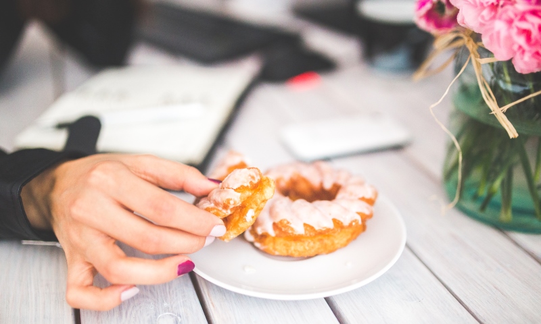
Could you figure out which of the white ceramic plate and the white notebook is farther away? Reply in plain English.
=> The white notebook, by depth.
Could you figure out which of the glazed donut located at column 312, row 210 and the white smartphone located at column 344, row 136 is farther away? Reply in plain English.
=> The white smartphone, by depth.
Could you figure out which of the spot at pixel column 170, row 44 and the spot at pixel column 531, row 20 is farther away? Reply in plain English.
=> The spot at pixel column 170, row 44, by depth.
